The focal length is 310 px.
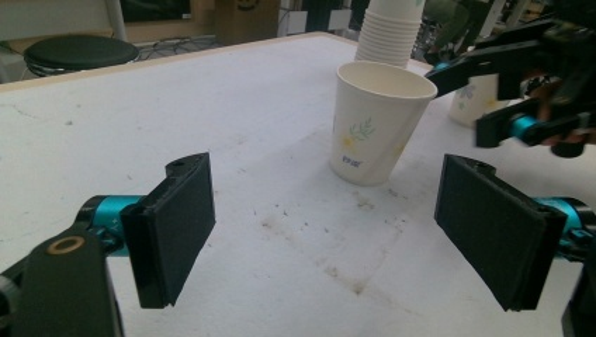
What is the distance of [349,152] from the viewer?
233 millimetres

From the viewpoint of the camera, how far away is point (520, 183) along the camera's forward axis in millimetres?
284

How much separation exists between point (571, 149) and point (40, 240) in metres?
0.391

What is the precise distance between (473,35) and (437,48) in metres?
0.317

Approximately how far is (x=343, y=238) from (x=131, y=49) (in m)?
1.131

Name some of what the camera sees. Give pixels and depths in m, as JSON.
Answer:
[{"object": "paper cup", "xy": [377, 121], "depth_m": 0.207}]

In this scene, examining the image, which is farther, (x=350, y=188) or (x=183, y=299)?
(x=350, y=188)

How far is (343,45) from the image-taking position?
61.2cm

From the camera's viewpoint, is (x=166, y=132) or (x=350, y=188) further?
(x=166, y=132)

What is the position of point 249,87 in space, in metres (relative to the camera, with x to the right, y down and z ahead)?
(-0.060, -0.100, 0.379)

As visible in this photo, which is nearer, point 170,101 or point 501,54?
point 501,54

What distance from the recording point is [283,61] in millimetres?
479

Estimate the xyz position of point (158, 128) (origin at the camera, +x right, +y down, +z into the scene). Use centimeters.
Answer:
(-12.8, -3.7, 27.8)

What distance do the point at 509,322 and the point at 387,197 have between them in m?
0.107

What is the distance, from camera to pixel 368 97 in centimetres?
19.8

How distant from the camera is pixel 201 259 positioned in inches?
6.86

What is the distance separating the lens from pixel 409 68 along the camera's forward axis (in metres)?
0.549

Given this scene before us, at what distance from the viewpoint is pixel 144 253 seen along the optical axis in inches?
2.70
